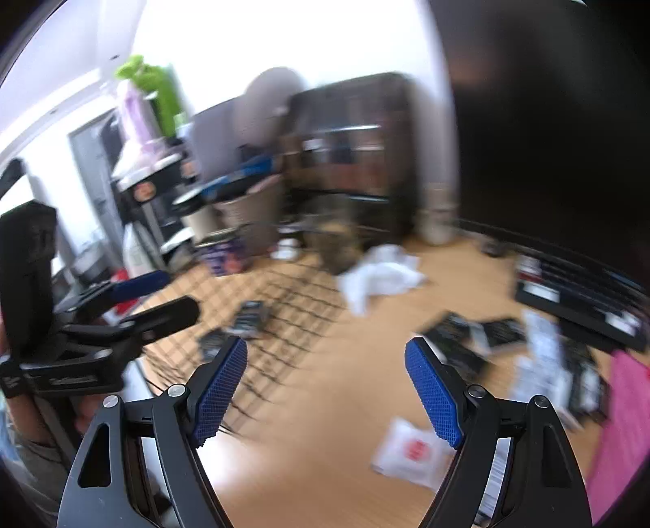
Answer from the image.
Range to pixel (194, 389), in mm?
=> 72 mm
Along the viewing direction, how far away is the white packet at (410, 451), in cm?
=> 18.4 cm
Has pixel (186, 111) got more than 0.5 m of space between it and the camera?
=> yes
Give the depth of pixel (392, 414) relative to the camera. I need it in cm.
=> 22.9 cm
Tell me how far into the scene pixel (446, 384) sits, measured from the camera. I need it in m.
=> 0.074 m
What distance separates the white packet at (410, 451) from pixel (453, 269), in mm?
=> 303 mm
